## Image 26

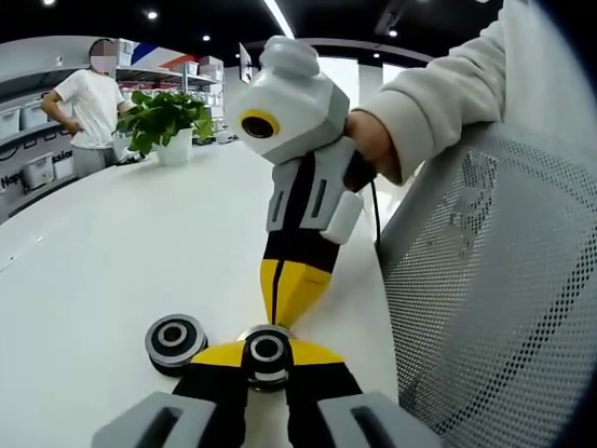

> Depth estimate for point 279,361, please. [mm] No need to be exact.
108
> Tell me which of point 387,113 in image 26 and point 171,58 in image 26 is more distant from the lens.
point 171,58 in image 26
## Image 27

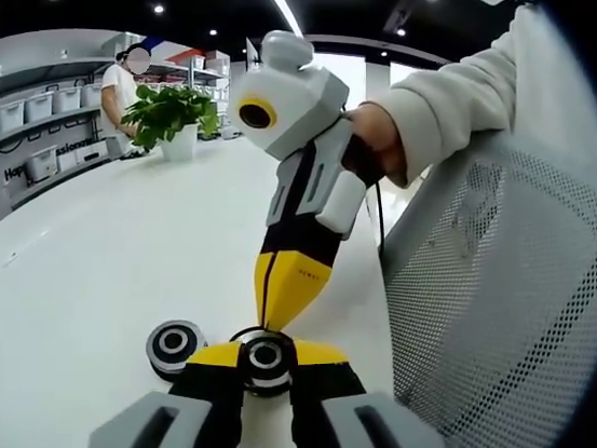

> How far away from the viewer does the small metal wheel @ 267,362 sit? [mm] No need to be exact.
115
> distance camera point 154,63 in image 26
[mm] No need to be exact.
2464
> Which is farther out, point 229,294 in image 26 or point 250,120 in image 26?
point 229,294 in image 26
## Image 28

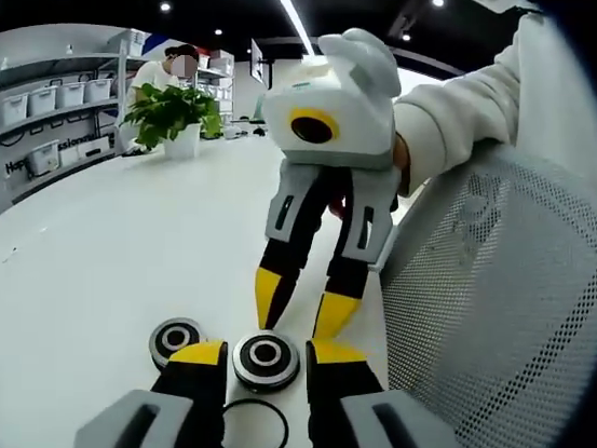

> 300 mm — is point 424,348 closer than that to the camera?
yes
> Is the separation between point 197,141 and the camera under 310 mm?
no
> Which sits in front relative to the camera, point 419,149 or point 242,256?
point 419,149
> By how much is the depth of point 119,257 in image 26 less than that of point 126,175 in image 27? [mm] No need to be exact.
359
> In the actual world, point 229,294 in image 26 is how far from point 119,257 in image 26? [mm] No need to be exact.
161
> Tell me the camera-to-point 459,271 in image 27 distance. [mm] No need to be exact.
158
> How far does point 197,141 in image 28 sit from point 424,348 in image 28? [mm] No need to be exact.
867
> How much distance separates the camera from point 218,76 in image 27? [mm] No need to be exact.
3412
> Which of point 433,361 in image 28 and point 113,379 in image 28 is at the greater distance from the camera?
point 433,361 in image 28
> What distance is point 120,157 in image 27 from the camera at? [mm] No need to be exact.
907
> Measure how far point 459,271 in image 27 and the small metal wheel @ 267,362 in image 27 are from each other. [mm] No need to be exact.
168
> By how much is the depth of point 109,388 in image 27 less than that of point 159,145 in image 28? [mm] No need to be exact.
1040
